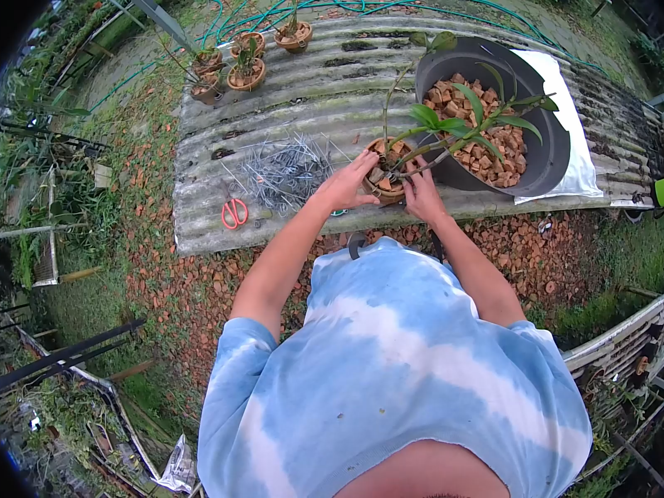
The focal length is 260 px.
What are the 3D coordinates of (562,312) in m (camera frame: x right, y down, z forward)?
(1.534, 0.418, 1.147)

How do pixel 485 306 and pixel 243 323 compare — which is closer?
pixel 243 323

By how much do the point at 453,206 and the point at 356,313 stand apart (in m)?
0.656

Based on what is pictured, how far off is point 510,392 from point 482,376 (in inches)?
1.37

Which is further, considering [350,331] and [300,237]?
[300,237]

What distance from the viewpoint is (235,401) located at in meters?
0.211

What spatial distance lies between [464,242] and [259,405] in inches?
17.68

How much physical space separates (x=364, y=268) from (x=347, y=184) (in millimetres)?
199

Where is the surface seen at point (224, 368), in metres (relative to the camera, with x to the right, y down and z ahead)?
(-0.127, 0.137, 0.255)

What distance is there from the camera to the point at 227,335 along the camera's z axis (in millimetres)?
304

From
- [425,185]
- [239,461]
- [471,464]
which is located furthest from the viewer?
[425,185]

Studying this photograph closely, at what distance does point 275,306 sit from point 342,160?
0.590 m

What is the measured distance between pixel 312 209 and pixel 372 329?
30.1 centimetres

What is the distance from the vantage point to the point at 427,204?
522 millimetres

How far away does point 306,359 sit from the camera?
23.9 cm

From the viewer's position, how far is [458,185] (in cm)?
74.9

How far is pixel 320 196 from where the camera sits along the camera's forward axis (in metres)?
0.517

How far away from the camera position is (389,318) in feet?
0.896

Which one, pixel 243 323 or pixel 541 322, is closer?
pixel 243 323

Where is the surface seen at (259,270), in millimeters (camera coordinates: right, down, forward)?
(-111, 33, 381)

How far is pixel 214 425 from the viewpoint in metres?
0.186

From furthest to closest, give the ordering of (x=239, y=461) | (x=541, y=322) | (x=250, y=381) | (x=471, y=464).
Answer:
1. (x=541, y=322)
2. (x=250, y=381)
3. (x=239, y=461)
4. (x=471, y=464)

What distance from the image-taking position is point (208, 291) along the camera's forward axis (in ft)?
4.842
